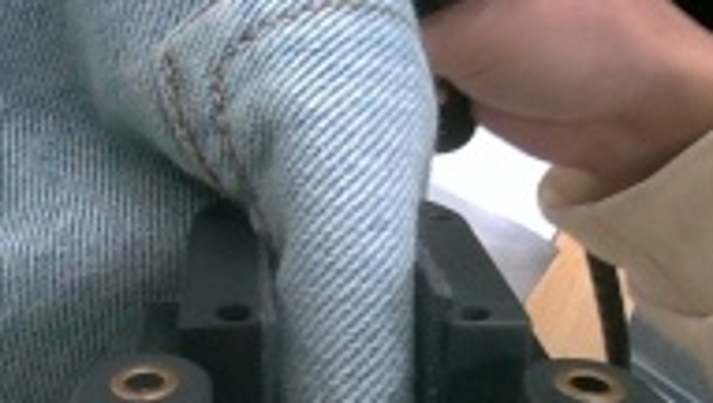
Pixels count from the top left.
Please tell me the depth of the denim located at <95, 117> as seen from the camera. 10.4 centimeters
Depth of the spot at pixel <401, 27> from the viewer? 9.7 centimeters
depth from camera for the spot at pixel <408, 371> 8.6 centimeters
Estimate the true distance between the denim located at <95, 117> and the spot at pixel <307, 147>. 3.3 centimeters
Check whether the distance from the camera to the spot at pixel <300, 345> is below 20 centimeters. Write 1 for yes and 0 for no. 1
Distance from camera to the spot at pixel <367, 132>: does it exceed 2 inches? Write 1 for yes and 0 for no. 1
